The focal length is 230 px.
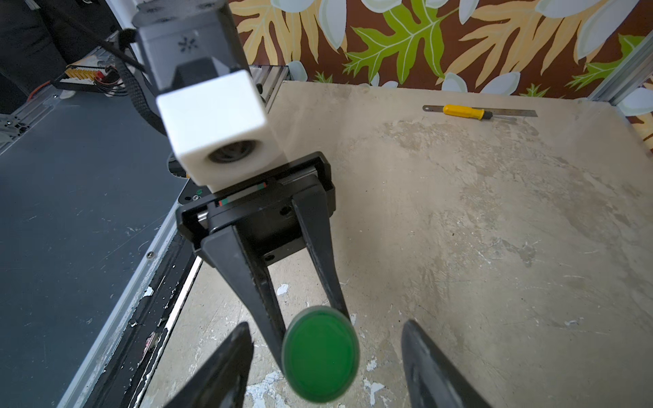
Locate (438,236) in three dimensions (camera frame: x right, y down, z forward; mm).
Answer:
(169, 45, 342)

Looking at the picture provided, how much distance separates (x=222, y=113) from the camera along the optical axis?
2.87 inches

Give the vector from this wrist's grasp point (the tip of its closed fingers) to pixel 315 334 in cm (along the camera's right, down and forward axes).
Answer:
(-0.5, 0.2, 0.3)

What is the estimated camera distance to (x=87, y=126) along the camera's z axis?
1.654 feet

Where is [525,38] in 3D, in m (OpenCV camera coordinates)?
(0.402, -0.309, 0.458)

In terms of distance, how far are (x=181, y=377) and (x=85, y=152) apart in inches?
18.38

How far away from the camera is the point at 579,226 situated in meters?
0.340

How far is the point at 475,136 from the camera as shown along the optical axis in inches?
17.32

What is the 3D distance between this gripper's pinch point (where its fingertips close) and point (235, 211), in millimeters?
82

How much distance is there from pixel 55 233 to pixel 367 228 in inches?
19.85

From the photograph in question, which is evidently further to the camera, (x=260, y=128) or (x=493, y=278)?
(x=493, y=278)

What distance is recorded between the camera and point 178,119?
0.232 ft

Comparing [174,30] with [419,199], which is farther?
[419,199]

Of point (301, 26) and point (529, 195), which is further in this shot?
point (301, 26)

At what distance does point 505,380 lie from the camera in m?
0.253

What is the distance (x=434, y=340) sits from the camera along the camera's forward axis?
0.902ft

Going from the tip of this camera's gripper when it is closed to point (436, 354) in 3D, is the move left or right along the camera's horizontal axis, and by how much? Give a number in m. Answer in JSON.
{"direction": "right", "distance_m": 0.035}

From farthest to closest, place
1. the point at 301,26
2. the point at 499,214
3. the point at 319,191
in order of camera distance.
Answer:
the point at 301,26 → the point at 499,214 → the point at 319,191

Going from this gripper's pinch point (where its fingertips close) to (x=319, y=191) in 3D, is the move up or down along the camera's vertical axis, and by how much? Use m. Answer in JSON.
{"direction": "up", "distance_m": 0.058}

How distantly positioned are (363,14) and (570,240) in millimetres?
516

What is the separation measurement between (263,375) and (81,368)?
225 millimetres

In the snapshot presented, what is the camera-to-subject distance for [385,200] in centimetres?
37.7

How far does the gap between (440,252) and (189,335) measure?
0.353 m

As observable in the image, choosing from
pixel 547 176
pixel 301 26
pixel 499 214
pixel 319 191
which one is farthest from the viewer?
pixel 301 26

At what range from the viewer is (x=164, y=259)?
0.343 m

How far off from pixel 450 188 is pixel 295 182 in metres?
0.331

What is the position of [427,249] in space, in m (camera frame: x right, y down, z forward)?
(0.149, 0.062, 0.332)
